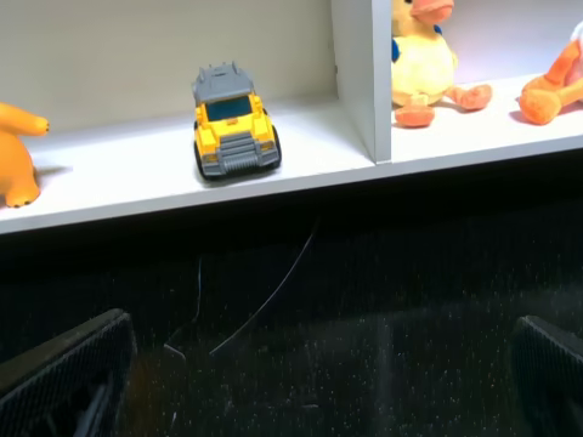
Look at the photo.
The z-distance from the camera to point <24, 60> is 41.3 cm.
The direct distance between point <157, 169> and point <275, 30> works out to 20.0 cm.
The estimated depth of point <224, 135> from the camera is 28.6 cm.
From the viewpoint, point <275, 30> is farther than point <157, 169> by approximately 7.9 cm.
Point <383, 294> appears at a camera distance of 32.4 cm.
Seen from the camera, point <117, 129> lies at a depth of 44.1 cm.
